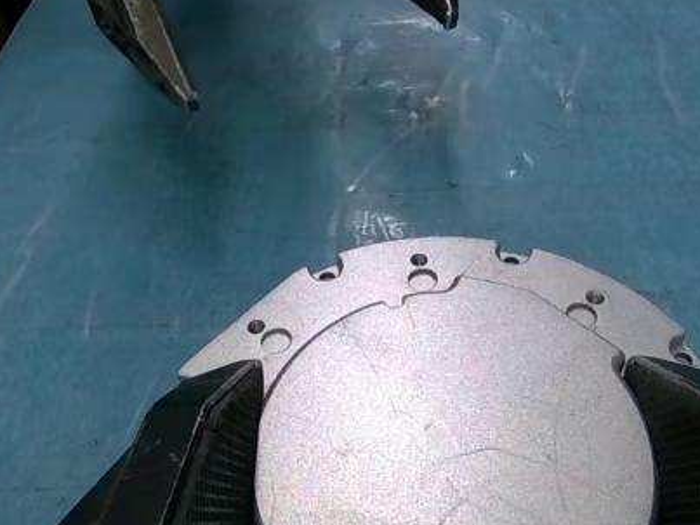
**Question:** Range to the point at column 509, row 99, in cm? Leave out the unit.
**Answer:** 22.0

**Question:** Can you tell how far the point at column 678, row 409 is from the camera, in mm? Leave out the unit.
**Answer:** 84

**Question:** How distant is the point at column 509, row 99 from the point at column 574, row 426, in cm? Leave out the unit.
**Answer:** 15.2

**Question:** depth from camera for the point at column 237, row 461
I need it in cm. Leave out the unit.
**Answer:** 8.3

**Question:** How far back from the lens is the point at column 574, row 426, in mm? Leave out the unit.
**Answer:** 89

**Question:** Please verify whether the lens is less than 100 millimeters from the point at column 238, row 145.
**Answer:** No.

